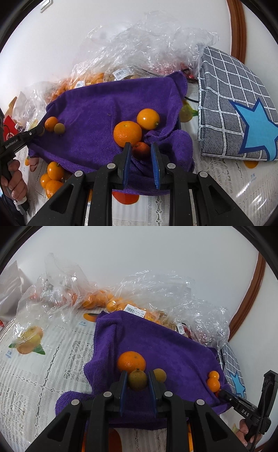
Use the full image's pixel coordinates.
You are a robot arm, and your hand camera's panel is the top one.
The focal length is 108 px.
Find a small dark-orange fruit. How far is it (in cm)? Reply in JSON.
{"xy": [141, 149], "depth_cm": 12.8}
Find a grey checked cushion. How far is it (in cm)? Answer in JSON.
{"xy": [226, 95], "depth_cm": 16.4}
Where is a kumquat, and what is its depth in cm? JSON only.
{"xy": [148, 119], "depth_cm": 15.3}
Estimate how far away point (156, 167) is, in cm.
8.1
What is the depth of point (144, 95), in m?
0.228
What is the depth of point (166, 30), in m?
0.177
